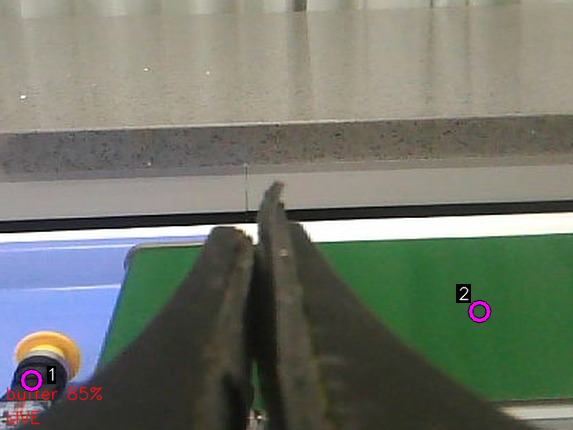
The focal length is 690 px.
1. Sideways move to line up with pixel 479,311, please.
12.1 centimeters right
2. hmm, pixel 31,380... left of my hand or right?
left
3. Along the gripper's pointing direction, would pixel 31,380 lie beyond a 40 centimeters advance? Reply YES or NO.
NO
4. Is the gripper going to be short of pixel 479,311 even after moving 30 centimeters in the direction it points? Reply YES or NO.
NO
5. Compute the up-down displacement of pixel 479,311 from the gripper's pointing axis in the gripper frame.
15.4 centimeters down
